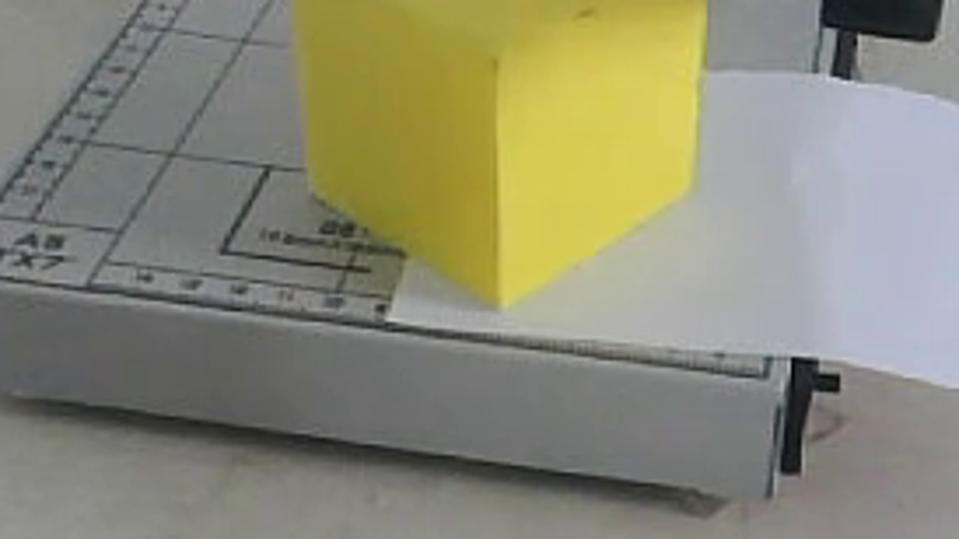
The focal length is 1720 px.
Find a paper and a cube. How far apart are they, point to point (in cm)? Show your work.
Paper: at (841, 218), depth ≈ 38.2 cm
Cube: at (498, 26), depth ≈ 32.2 cm
Gap in the image plane ≈ 7.7 cm
Depth gap = 38.2 - 32.2 = 6.0 cm
Straight-line distance = √(gap in the image plane² + depth gap²) = √(7.7² + 6.0²) = 9.8 cm
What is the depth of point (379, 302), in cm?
35.5
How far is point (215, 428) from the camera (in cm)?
38.0
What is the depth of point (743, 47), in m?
0.432
